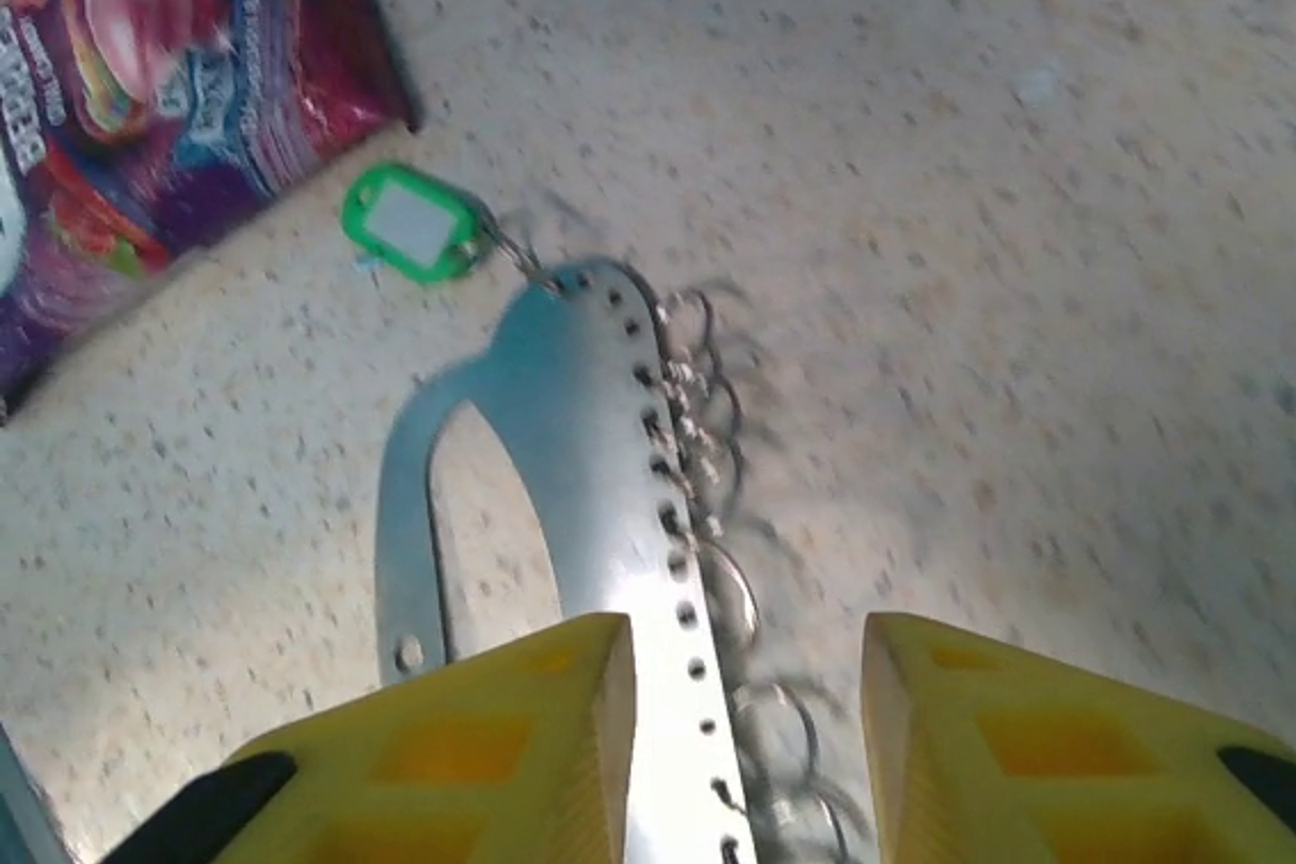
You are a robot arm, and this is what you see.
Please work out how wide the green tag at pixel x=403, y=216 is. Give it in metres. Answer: 0.024
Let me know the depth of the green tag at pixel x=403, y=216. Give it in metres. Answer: 0.222
